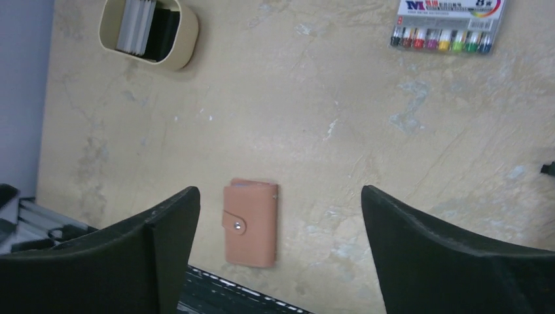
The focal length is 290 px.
(1) How far is the card holder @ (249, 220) displaced sideways from the gripper fingers? Roughly is fine. Tell me briefly.
Solution: About 42 millimeters left.
(2) tcp to the card holder along the approach axis, how far
Roughly is fine. Tell me briefly.
Solution: 92 millimeters more.
